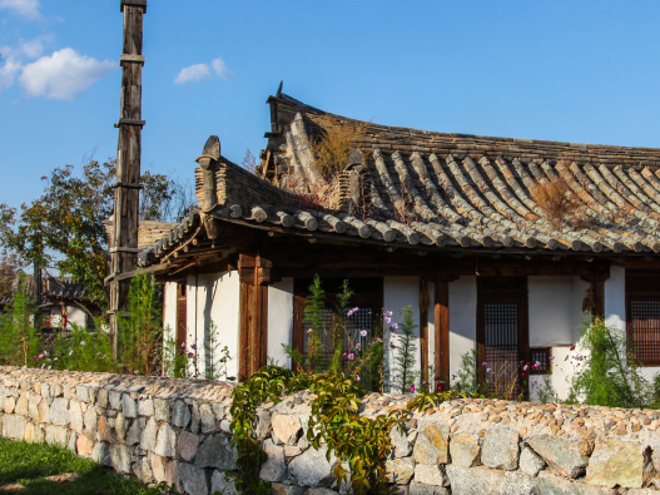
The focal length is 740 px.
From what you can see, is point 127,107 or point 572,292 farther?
point 127,107

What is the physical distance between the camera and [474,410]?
432cm

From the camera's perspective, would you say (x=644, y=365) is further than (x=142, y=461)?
Yes

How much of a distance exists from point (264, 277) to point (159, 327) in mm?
2691

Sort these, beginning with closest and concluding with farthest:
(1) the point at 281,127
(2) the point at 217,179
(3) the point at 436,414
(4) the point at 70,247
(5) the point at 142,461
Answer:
(3) the point at 436,414 < (5) the point at 142,461 < (2) the point at 217,179 < (1) the point at 281,127 < (4) the point at 70,247

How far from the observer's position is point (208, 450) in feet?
19.0

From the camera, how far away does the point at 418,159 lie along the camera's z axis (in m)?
11.9

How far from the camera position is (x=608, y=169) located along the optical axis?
1272 cm

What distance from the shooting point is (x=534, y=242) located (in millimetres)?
8842

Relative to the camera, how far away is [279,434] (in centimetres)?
521

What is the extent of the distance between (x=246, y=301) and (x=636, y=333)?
5.46 metres

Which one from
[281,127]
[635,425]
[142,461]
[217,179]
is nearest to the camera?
[635,425]

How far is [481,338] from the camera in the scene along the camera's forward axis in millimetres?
9716

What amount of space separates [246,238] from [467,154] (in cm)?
537

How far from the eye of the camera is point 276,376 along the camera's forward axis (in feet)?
18.3

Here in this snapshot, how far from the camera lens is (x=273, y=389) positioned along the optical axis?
5.46 m

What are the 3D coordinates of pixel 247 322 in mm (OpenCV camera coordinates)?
(-954, 893, 8932)

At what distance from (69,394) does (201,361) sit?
2994mm

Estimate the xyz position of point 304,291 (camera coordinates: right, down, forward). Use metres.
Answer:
(-0.29, 0.55, 9.28)

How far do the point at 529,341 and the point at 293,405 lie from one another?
217 inches

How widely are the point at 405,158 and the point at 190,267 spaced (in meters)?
3.75

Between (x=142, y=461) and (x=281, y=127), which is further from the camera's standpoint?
(x=281, y=127)

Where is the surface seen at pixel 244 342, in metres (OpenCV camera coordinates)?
(-0.98, 1.13, 8.89)
